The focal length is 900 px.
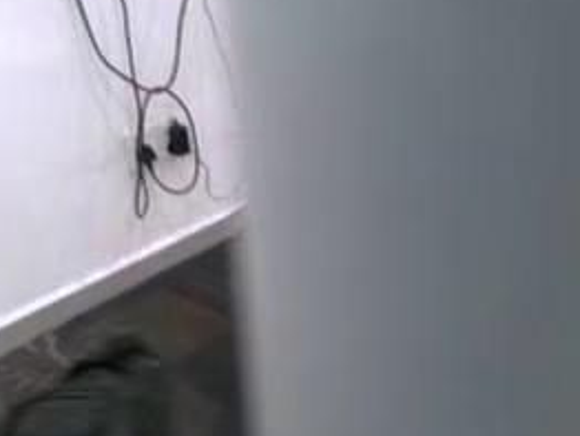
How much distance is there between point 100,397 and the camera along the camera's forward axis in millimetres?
83

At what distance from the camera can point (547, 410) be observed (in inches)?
2.02

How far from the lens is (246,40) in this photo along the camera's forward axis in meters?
0.055

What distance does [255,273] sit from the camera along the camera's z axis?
2.37 inches

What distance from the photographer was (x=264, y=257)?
0.059m
